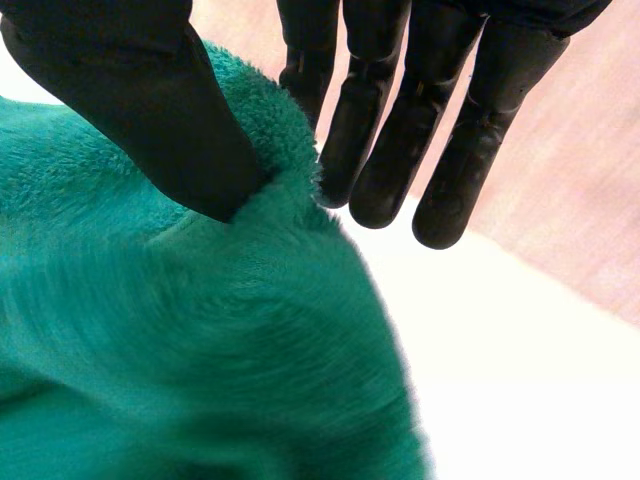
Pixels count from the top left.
Estimate depth: point (568, 99). Say it as you would aloud.
Answer:
fifty-one centimetres
Estimate depth: point (418, 191). Say it as you would aloud.
Answer:
sixty-three centimetres
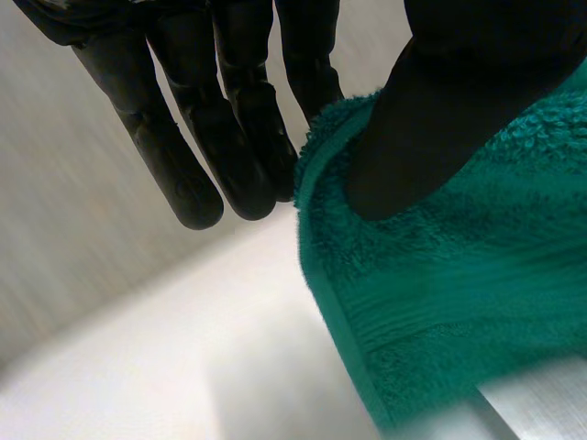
Estimate depth: point (281, 83). Say it as you would aloud.
Answer:
sixty-two centimetres
Estimate depth: point (293, 368). Say it as you would aloud.
Answer:
twenty-five centimetres
